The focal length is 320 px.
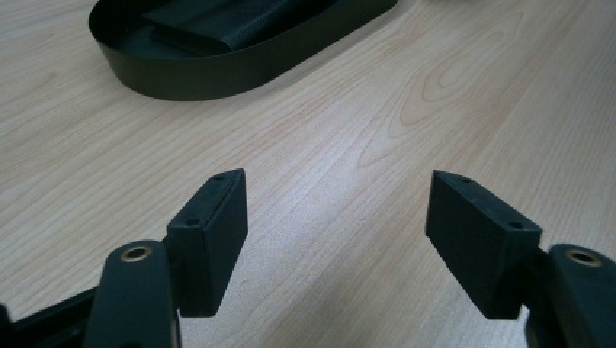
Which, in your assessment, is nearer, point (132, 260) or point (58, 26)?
point (132, 260)

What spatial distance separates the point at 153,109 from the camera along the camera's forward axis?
0.204 metres

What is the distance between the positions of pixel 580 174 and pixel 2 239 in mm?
292

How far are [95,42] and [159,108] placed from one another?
0.373 ft

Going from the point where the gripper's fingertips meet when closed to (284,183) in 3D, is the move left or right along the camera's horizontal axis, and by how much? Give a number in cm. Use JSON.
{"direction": "left", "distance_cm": 2.2}

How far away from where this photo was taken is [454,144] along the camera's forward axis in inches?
7.27

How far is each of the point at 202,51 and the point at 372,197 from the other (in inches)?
6.43

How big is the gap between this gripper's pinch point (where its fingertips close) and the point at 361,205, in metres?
0.049

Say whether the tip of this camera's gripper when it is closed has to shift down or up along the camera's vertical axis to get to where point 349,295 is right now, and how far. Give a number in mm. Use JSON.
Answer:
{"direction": "down", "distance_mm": 43}

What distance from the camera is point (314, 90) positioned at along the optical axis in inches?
8.53

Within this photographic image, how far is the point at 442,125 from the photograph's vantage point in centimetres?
19.5

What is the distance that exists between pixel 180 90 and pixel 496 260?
0.196 metres

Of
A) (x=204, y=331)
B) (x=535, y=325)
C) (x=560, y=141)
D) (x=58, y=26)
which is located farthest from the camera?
(x=58, y=26)

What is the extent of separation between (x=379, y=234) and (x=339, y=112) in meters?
0.088

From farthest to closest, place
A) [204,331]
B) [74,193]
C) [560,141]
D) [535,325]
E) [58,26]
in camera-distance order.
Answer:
[58,26], [560,141], [74,193], [204,331], [535,325]

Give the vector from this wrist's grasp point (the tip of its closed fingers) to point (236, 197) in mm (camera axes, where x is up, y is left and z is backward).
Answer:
(1, 30, 22)

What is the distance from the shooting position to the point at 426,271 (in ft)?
0.448

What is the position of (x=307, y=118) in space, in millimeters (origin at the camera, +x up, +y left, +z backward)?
(35, 1, -199)

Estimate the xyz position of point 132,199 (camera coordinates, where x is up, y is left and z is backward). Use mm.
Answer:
(-13, 89, -160)

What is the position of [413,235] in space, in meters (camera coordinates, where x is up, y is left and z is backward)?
(-0.029, -0.049, -0.148)

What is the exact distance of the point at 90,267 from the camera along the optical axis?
13.6 cm

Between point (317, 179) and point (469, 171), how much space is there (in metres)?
0.084

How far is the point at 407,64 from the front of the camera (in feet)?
0.776

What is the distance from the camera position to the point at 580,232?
14.8 centimetres

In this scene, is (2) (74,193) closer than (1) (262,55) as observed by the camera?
Yes

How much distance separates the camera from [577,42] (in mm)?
256

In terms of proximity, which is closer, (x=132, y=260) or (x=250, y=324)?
(x=132, y=260)
